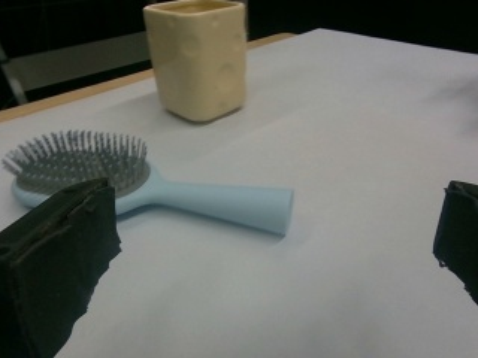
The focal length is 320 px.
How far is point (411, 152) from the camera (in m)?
0.301
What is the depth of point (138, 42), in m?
1.733
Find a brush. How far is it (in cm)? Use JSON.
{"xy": [66, 158], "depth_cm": 24.7}
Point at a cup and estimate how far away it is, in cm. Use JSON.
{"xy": [194, 27], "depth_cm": 29.3}
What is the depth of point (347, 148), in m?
0.310
